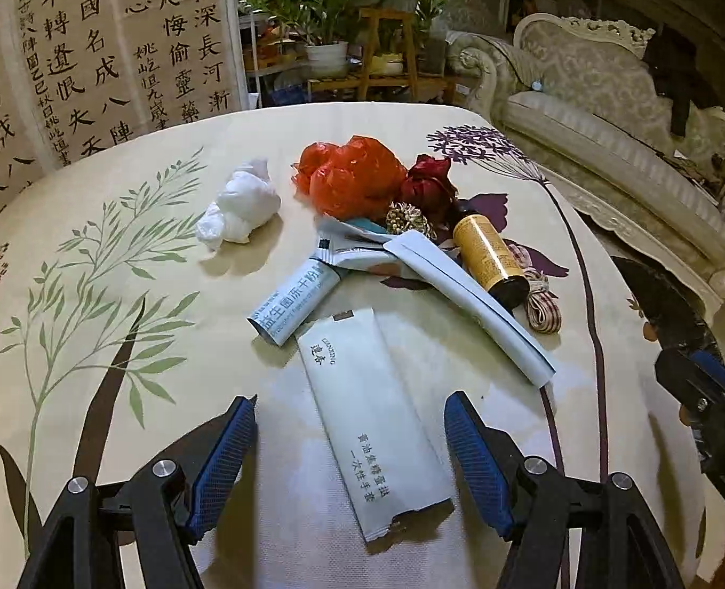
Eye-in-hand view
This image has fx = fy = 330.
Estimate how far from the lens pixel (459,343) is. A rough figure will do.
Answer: Somewhere near 14 centimetres.
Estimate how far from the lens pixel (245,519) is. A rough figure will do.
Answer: Somewhere near 9 centimetres.
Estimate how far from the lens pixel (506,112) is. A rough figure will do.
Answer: Somewhere near 124 centimetres.
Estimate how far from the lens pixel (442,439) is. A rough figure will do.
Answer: Somewhere near 11 centimetres.
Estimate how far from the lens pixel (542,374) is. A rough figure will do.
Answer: Somewhere near 12 centimetres.
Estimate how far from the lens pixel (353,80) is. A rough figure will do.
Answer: Somewhere near 100 centimetres.
